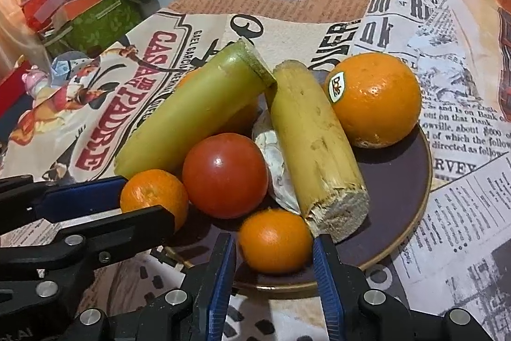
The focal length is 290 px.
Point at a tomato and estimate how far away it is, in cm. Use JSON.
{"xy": [224, 172], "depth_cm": 14.4}
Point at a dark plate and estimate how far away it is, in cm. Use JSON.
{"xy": [398, 174], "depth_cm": 16.9}
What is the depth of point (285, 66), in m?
0.177
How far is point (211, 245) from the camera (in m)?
0.155
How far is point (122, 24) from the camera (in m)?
1.237
